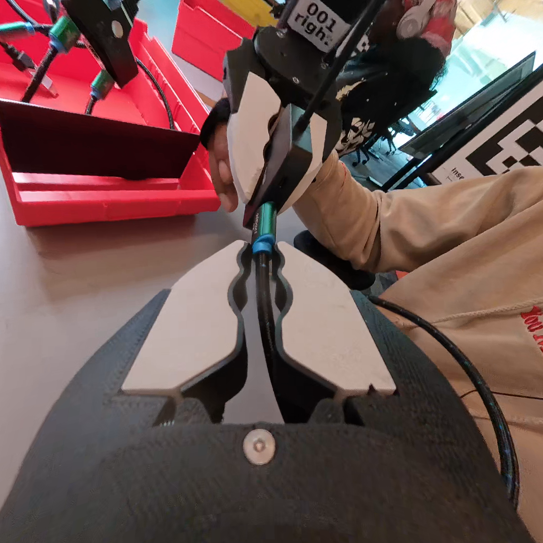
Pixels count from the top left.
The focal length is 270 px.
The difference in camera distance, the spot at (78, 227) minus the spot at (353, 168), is -301cm.
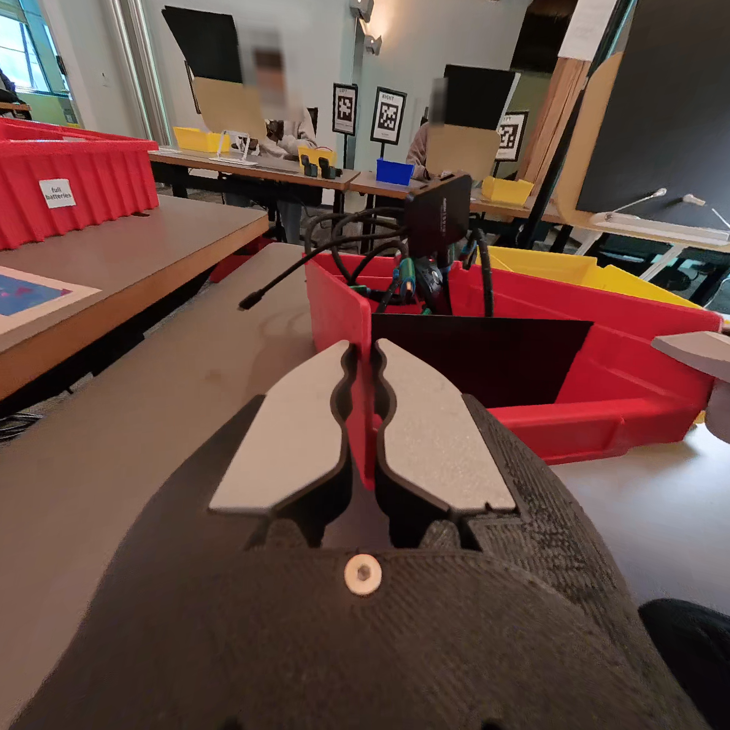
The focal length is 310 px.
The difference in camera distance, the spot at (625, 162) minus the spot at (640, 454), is 17cm.
